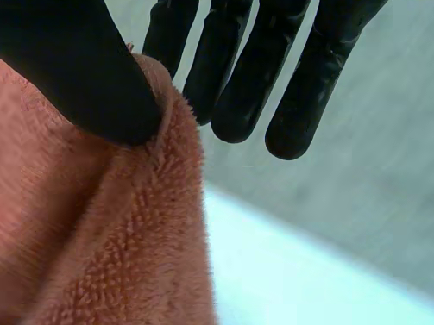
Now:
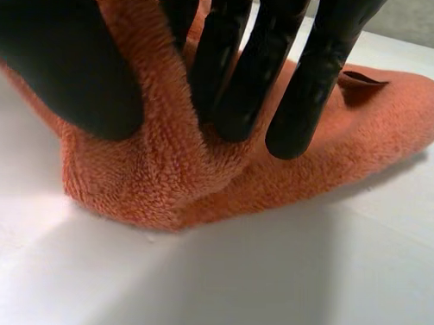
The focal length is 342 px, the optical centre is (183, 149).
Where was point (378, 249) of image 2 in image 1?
out of view
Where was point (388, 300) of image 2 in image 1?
out of view
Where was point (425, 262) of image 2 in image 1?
out of view
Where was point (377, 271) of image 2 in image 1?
out of view
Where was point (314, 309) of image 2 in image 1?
out of view
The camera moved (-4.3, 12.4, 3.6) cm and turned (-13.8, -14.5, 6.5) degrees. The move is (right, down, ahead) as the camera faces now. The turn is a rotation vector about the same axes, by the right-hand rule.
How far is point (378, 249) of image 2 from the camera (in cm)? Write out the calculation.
Same point in image 1: out of view, so can't triangulate
Depth: about 13.3 cm
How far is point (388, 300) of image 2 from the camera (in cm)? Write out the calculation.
Same point in image 1: out of view, so can't triangulate
Depth: about 11.6 cm
